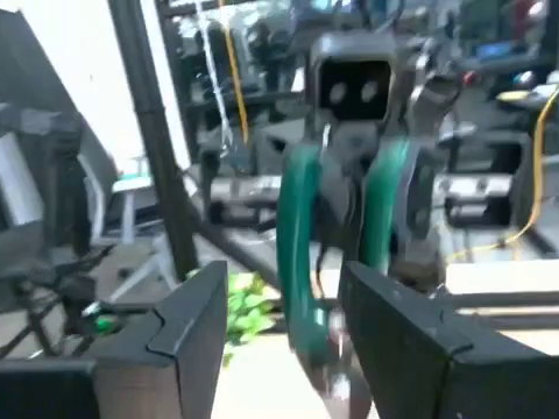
farther from viewpoint the point at 444,402 vs the point at 14,354: the point at 14,354
estimated depth of the point at 537,240: 2.4 m
the point at 1,339 distance from lens: 2.0 m
the point at 366,147 distance from viewpoint: 0.2 m
